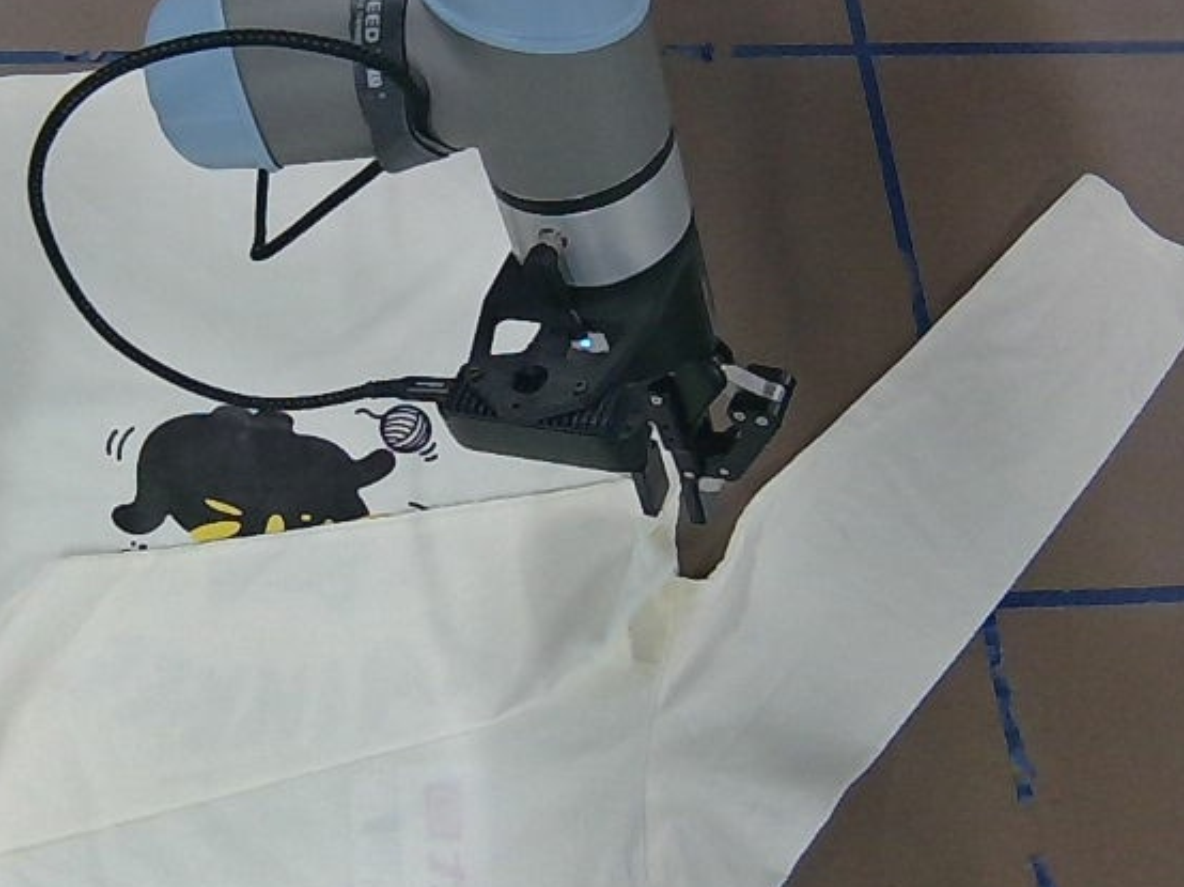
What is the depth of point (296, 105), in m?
0.548
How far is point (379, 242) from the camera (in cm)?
93.6
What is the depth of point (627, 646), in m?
0.832
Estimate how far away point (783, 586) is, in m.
0.847
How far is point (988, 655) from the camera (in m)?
0.846
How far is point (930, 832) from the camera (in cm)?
80.4
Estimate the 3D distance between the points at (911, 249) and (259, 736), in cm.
52.3
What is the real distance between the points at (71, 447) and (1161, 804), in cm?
64.5
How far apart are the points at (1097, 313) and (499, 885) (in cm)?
52.9
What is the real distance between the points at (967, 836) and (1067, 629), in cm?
13.9
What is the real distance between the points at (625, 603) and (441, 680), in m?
0.111
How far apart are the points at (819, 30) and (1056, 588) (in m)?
0.414
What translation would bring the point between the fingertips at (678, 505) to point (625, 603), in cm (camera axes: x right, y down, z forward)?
-1.4, 5.9, 8.3
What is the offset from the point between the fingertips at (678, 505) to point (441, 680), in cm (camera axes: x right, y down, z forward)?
-11.6, 10.1, 8.1
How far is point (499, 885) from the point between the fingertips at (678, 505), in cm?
22.3
